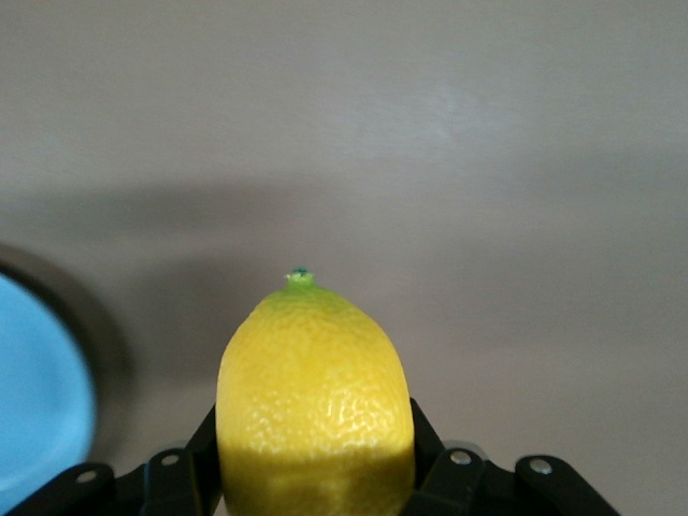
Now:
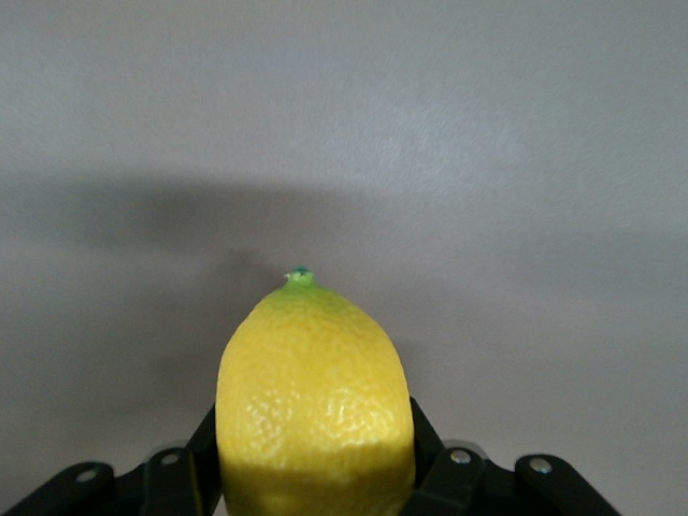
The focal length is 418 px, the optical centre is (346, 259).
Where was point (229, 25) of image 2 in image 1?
[418, 174]
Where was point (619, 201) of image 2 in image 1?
[671, 233]
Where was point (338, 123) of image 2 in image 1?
[490, 220]
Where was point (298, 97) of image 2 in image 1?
[464, 210]
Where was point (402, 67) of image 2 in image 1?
[526, 178]
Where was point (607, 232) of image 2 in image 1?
[665, 254]
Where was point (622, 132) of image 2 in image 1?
[668, 190]
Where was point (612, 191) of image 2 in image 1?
[665, 228]
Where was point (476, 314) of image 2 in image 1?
[588, 321]
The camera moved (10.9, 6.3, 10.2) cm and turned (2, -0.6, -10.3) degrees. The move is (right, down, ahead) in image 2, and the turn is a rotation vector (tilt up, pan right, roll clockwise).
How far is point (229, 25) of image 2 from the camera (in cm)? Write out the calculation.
Match in image 1: (418, 174)
Lens distortion: small
Corrected for the turn = (418, 174) rotated by (-2, 0.6, 10.3) degrees = (435, 203)
Shift in x = 435 - 229 = 206 px
Pixels from centre = 435 - 346 = 89 px
Depth = (focal length · move right - pixels from centre · move ahead) / shift = (418 · 10.9 - 89 · 10.2) / 206 = (4556.2 - 907.8) / 206 = 3648.4 / 206 = 17.7 cm
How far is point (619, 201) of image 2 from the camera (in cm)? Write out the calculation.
Match in image 1: (671, 233)
Lens distortion: small
Corrected for the turn = (671, 233) rotated by (-2, 0.6, 10.3) degrees = (676, 307)
Shift in y = 307 - 201 = 106 px
Pixels from centre = 307 - 259 = 48 px
Depth = (focal length · move down - pixels from centre · move ahead) / shift = (418 · 6.3 - 48 · 10.2) / 106 = (2633.4 - 489.6) / 106 = 2143.8 / 106 = 20.2 cm
